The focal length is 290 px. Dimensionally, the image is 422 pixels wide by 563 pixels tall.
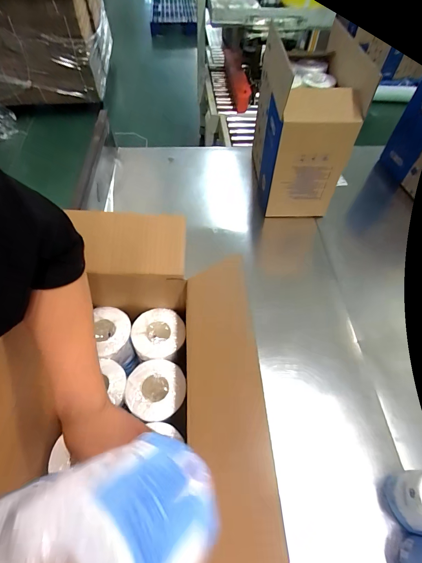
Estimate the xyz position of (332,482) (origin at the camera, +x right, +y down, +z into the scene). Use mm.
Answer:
(268, 446, 648)

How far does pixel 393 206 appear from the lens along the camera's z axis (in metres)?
1.208

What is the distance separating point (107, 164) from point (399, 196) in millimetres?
1229

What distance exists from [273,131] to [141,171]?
585 mm

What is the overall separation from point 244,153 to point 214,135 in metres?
1.104

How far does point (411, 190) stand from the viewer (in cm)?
113.2

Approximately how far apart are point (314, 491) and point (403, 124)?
125.7cm

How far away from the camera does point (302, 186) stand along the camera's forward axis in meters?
0.928

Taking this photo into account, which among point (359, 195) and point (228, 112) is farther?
point (228, 112)

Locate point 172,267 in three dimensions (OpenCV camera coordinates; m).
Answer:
(-0.062, -0.022, 0.465)

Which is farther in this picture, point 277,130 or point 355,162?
point 355,162

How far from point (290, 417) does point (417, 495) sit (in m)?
0.269

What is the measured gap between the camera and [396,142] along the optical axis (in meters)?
1.156

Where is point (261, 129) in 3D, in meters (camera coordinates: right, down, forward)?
(0.186, -0.555, 1.072)

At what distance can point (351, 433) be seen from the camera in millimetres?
666

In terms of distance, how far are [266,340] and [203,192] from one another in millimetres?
639

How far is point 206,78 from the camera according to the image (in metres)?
2.366

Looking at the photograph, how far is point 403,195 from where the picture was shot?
1.183 m

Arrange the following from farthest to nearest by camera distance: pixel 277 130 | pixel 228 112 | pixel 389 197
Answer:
1. pixel 228 112
2. pixel 389 197
3. pixel 277 130

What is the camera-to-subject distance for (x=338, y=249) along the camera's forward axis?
94.6 cm

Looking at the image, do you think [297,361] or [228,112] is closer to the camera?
[297,361]

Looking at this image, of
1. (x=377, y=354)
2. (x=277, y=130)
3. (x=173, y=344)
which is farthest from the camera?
(x=277, y=130)

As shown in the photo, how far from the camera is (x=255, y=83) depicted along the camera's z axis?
89.01 inches
